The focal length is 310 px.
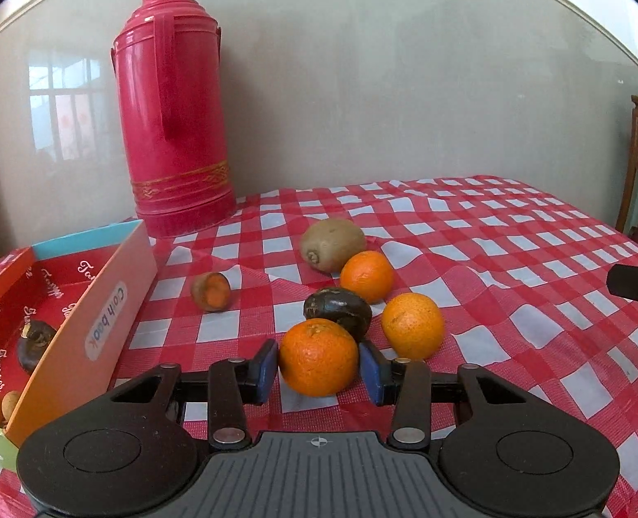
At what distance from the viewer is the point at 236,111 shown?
0.448 meters

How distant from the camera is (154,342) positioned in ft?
0.635

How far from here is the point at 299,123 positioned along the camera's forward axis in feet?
1.565

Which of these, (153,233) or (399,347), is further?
(153,233)

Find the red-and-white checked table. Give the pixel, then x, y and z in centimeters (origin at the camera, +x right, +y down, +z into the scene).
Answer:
(503, 277), at (16.5, 1.4, 23.8)

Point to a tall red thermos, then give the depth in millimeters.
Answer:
(175,112), 291 millimeters

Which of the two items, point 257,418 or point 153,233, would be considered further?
point 153,233

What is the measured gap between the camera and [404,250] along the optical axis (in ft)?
0.905

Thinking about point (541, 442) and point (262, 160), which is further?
point (262, 160)

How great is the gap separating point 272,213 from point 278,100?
213 millimetres

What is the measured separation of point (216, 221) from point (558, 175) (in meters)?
0.821

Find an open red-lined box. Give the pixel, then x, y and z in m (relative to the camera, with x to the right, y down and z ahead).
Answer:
(93,313), at (-0.140, 0.032, 0.151)

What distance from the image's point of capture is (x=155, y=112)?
0.289 meters

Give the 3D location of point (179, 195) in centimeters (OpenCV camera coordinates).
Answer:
(-17.1, -7.9, 34.6)

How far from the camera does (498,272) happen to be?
0.246 meters

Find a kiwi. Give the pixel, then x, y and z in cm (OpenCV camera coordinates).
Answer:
(331, 244), at (1.0, -1.1, 24.4)

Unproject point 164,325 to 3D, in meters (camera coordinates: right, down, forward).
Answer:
(-0.118, 0.050, 0.210)

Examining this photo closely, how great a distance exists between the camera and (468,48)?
0.449 m

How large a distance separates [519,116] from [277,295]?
2.172 ft

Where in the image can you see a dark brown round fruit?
(338, 313)

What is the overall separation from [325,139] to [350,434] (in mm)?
500

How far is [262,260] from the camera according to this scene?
0.965ft
